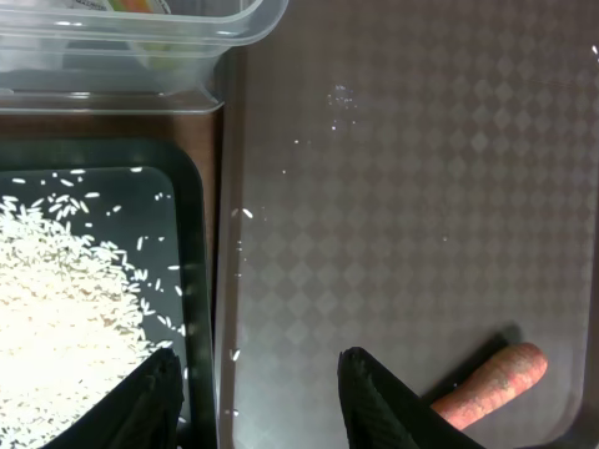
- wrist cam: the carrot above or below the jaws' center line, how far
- Down 12.6 cm
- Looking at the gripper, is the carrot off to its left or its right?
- Right
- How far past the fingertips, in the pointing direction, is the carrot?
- 11.9 cm
